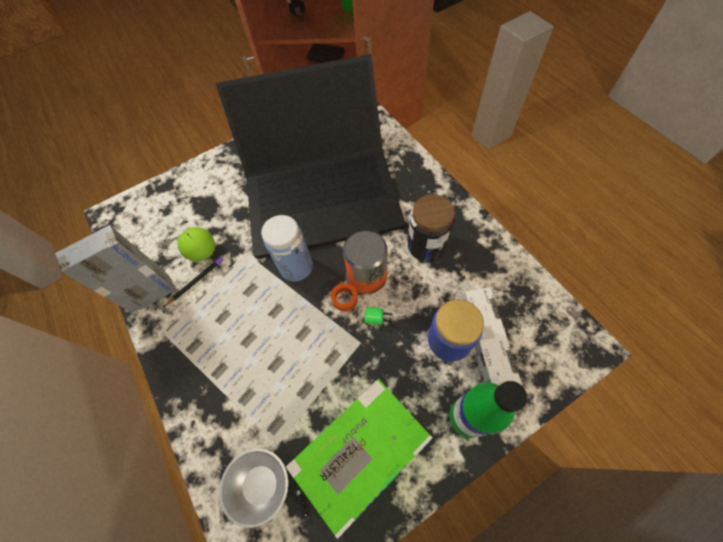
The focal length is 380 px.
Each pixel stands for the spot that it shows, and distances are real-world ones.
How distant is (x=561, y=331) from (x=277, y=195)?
0.60 metres

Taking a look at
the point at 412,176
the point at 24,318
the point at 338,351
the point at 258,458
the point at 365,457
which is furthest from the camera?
the point at 24,318

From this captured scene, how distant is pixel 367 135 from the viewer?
32.48 inches

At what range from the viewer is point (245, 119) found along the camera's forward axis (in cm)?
77.4

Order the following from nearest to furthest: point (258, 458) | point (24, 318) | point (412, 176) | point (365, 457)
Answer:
point (365, 457) < point (258, 458) < point (412, 176) < point (24, 318)

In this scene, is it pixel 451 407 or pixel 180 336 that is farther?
pixel 180 336

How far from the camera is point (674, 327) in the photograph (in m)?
1.35

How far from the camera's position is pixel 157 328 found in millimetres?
700

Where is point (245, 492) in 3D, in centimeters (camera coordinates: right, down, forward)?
(-17.4, 33.3, 57.0)

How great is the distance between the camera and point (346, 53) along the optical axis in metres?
1.80

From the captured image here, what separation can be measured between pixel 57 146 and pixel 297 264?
2.00 m

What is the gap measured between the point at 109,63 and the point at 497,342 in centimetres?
266.5

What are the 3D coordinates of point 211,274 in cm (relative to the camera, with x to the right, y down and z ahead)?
(-29.5, 0.6, 74.4)

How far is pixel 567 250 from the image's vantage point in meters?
1.51

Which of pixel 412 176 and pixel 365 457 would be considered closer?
pixel 365 457

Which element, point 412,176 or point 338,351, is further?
point 412,176

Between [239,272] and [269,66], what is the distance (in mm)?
1389

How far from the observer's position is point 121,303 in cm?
67.4

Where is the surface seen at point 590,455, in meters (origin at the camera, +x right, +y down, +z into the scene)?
(0.716, 0.577, 1.187)

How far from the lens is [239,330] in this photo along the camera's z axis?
68.9cm

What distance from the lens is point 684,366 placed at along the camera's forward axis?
1290 millimetres

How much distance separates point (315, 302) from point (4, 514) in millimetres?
658

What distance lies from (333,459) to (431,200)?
0.43 m
